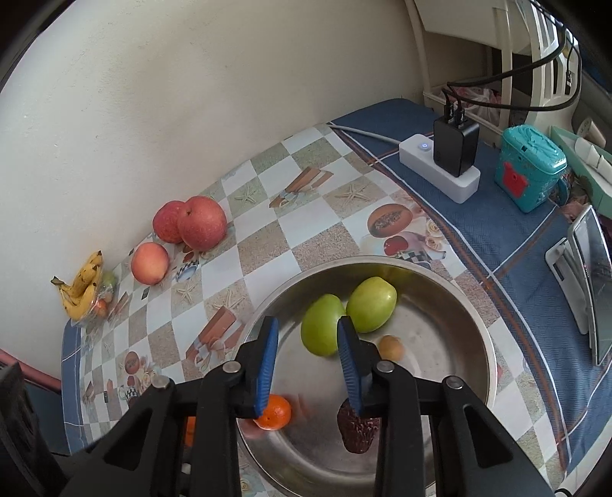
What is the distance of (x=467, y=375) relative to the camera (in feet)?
0.471

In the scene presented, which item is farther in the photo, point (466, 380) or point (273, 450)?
point (273, 450)

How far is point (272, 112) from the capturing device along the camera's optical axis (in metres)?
0.356

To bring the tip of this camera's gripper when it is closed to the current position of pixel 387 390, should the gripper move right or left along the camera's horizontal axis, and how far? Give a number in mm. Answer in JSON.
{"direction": "right", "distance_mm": 27}

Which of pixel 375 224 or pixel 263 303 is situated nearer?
pixel 263 303

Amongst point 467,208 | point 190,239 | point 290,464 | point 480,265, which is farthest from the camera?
point 190,239

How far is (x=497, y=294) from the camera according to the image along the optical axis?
0.546 feet

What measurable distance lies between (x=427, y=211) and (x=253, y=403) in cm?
24.8

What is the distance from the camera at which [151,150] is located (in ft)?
1.054

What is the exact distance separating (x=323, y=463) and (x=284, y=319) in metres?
0.150

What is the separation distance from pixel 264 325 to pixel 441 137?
246 millimetres

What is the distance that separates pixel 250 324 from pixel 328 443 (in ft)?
0.447

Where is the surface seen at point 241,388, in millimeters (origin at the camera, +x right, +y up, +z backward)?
(-22, -44, -72)

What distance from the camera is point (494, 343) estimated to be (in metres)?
0.151

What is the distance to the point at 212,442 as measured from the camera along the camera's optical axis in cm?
4.5

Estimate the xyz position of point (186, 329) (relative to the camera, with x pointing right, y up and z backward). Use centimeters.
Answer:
(-15.5, -8.7, -27.2)

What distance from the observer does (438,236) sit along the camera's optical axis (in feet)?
0.702

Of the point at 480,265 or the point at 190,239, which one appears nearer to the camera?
the point at 480,265

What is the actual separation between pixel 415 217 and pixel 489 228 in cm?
9.0

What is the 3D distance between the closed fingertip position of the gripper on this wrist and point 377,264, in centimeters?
10.2

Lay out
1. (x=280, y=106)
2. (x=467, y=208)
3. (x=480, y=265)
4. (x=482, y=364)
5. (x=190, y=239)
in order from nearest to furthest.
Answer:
(x=482, y=364) → (x=480, y=265) → (x=467, y=208) → (x=190, y=239) → (x=280, y=106)

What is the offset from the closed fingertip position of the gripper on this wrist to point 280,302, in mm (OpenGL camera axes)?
(-24, -1, -91)

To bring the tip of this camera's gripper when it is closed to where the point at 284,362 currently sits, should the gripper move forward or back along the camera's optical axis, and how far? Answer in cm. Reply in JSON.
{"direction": "forward", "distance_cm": 8.7}

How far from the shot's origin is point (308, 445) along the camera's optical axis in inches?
6.65

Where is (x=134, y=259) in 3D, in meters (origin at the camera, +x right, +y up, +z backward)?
(-0.280, 0.006, -0.312)

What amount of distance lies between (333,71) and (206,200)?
324 mm

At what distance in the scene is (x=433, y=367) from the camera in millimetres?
168
